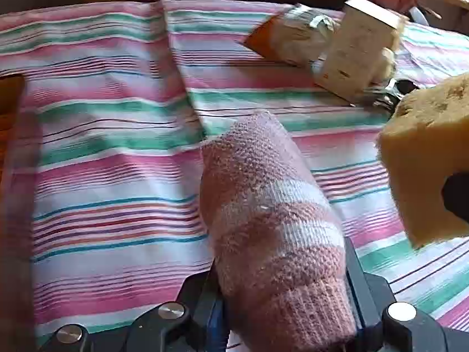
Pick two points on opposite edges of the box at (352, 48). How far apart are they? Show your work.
True span ≈ 5.1 cm
Edges: (332, 40), (380, 60)
Apparent span = √((380 − 332)² + (60 − 40)²) = 52 px
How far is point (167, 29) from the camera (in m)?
0.355
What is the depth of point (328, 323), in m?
0.073
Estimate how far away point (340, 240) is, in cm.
9.3
